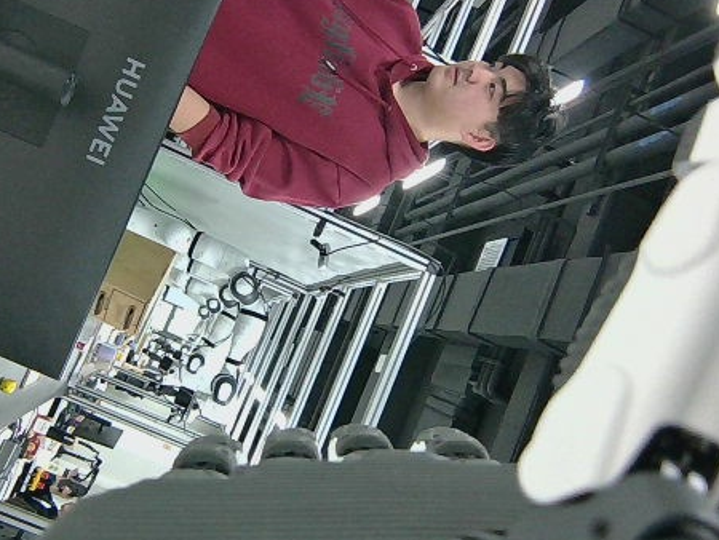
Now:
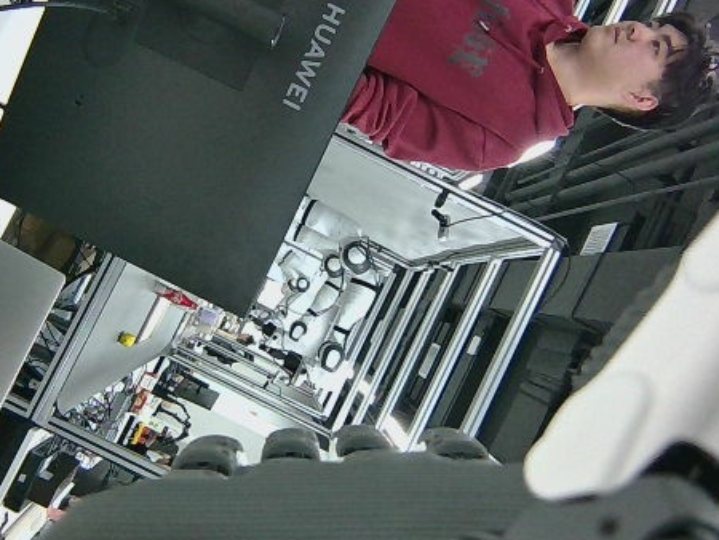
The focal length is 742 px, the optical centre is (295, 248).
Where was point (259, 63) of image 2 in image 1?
[59, 119]
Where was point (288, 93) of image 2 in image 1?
[91, 149]
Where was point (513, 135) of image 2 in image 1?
[367, 172]
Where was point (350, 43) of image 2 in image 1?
[155, 96]
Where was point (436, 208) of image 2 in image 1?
[315, 237]
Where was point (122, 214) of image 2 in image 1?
out of view
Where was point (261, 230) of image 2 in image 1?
[71, 289]
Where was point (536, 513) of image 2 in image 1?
on the gripper
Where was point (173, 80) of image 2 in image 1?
out of view
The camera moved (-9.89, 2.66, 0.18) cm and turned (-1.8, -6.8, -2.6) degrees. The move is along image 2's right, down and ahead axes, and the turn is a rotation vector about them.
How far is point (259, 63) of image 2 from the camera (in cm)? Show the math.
Match in image 1: (59, 119)
Lens distortion: small
With the camera's turn undone = (59, 119) rotated by (1.8, 6.8, 2.6) degrees = (158, 91)
Disparity in x = 158 - 259 = -101 px
Pixels from centre = 158 - 295 = -137 px
Depth = (focal length * move right - pixels from centre * move ahead) / disparity = (742 * (-9.89) - (-137) * 0.18) / (-101) = (-7338.38 - (-24.66)) / (-101) = -7313.72 / (-101) = 72.4 cm
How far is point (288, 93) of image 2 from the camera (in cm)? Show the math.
Match in image 1: (91, 149)
Lens distortion: small
With the camera's turn undone = (91, 149) rotated by (1.8, 6.8, 2.6) degrees = (187, 121)
Disparity in x = 187 - 288 = -101 px
Pixels from centre = 187 - 295 = -108 px
Depth = (focal length * move right - pixels from centre * move ahead) / disparity = (742 * (-9.89) - (-108) * 0.18) / (-101) = (-7338.38 - (-19.44)) / (-101) = -7318.94 / (-101) = 72.5 cm
